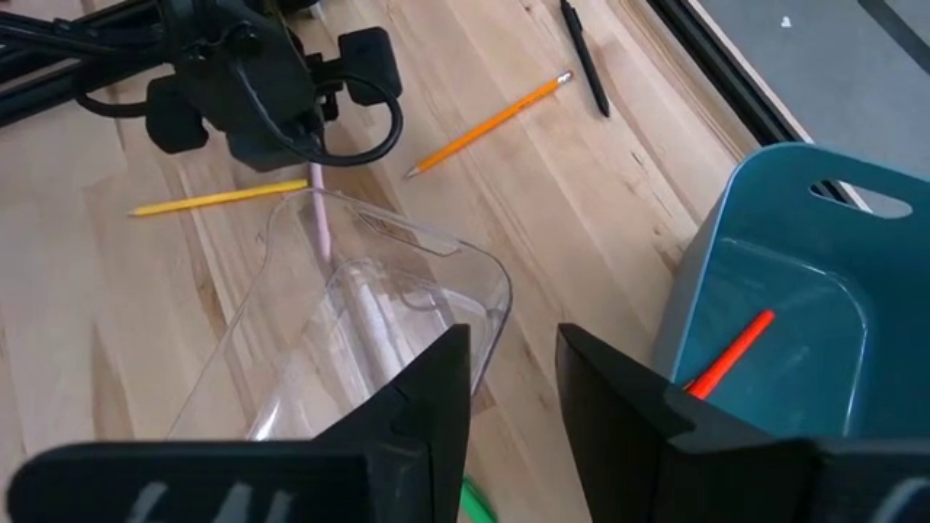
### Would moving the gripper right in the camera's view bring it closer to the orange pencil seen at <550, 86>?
Yes.

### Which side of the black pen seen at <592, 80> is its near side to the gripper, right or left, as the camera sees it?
Left.

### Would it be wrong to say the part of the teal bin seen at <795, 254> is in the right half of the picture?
No.

